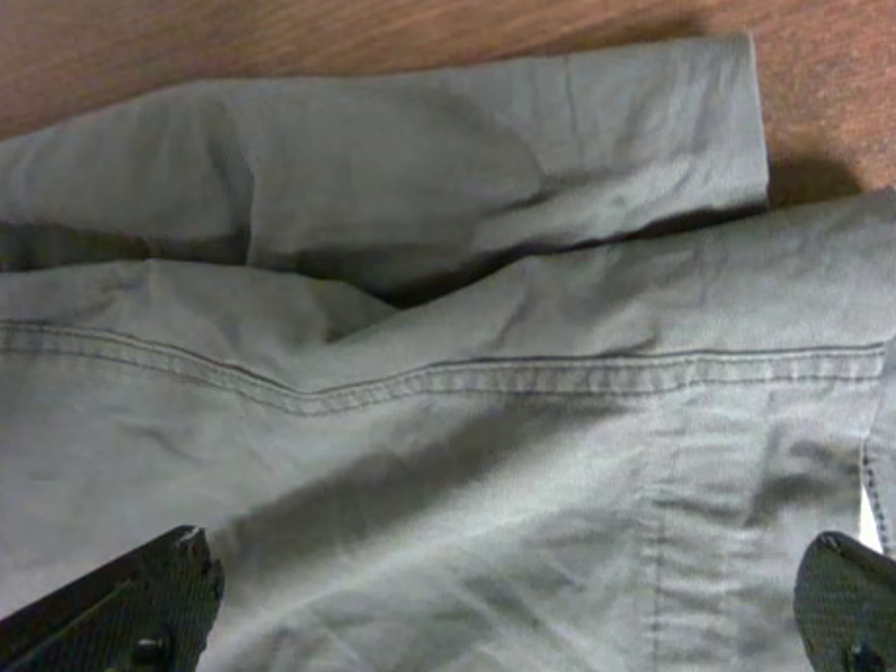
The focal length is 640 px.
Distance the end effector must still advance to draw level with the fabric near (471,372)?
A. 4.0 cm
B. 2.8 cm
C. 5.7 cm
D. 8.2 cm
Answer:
D. 8.2 cm
